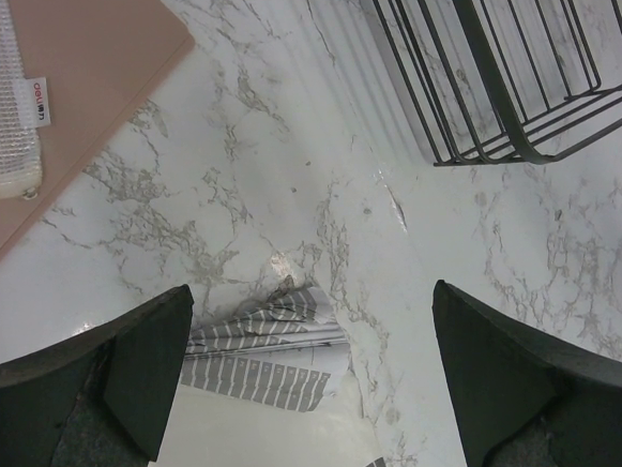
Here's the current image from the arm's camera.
Camera-to-point at [274, 229] range?
[A] 141 mm
[B] 292 mm
Answer: B
Tell me which of the point at [382, 66] and the point at [72, 212] sits nearer to the lens.
[A] the point at [382, 66]
[B] the point at [72, 212]
Answer: B
Tell which is farther away: the point at [348, 391] or the point at [617, 223].
[A] the point at [348, 391]
[B] the point at [617, 223]
Answer: B
If you measured straight from the point at [440, 249] to the point at [382, 66] with a ruler, what would you get?
[A] 39 mm
[B] 77 mm
[C] 152 mm
[D] 20 mm
Answer: C
Along the viewing direction, how far away is the point at [440, 249]?
[A] 732 mm
[B] 501 mm
[C] 342 mm
Answer: C
Using depth, how far is the point at [119, 227] from the point at [274, 229]?
[A] 208 mm
[B] 438 mm
[C] 98 mm
Answer: C
Checking: how far is the point at [119, 227] from my camera right now?
[A] 119 mm
[B] 256 mm
Answer: B
